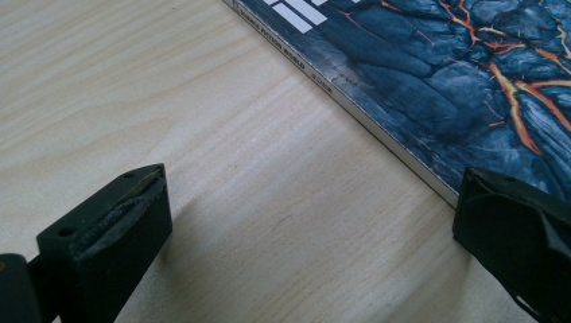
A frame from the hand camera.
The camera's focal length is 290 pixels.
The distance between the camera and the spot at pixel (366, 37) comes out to 12.3cm.
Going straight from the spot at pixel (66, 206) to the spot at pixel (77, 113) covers 4.0cm.
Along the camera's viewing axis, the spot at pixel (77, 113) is 11.8cm out.
